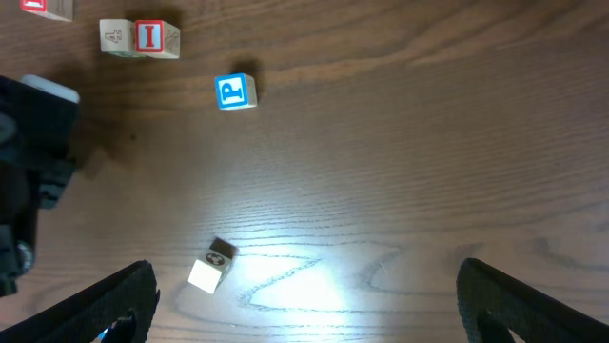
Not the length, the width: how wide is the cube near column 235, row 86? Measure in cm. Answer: 3.6 cm
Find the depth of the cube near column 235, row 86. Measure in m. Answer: 0.287 m
